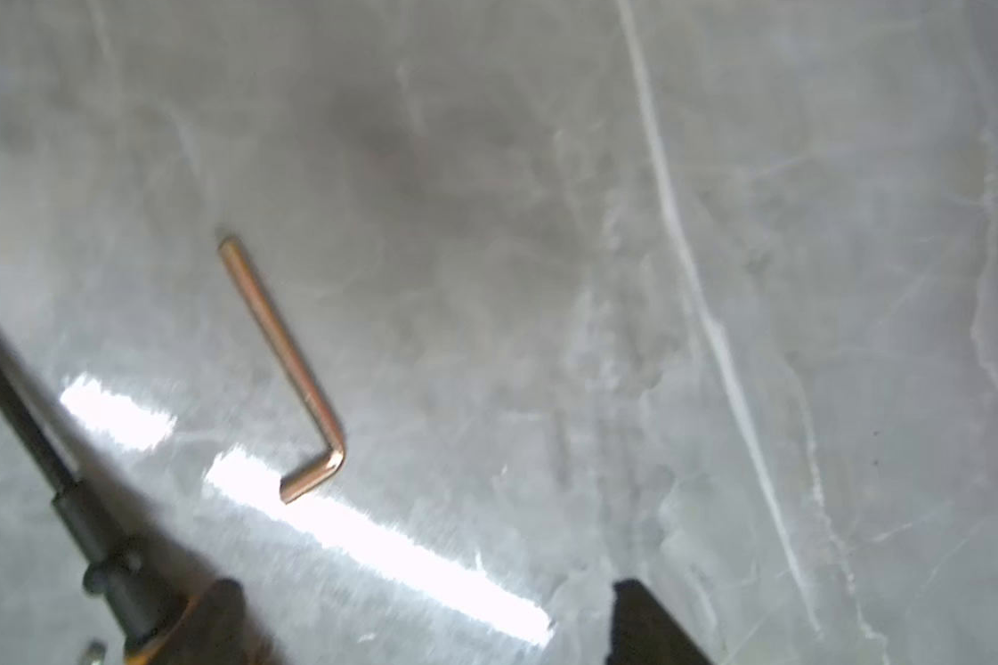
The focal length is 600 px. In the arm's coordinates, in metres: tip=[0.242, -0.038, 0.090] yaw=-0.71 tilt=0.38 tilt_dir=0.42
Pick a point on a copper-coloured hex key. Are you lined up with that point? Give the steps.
Copper-coloured hex key: at (330, 461)
Spot straight below the gripper: (370, 428)
Offset right in the picture: about -0.011 m
Offset up in the picture: about -0.008 m
Picture right, in the arm's axes = (cos(yaw), sin(yaw)) = (cos(-0.71), sin(-0.71)) = (0.758, -0.652)
Picture up, in the arm's axes = (-sin(yaw), cos(yaw)) = (0.652, 0.758)
Move = offset right * picture right + offset up * picture up = -0.011 * (0.758, -0.652) + (-0.008) * (0.652, 0.758) = (-0.014, 0.001) m
Target = tip + move = (0.242, -0.038) + (-0.014, 0.001) = (0.228, -0.037) m
Distance to move = sqrt((-0.014)^2 + 0.001^2) = 0.014 m
Lined up (within 0.02 m)? 0.014 < 0.02, so yes
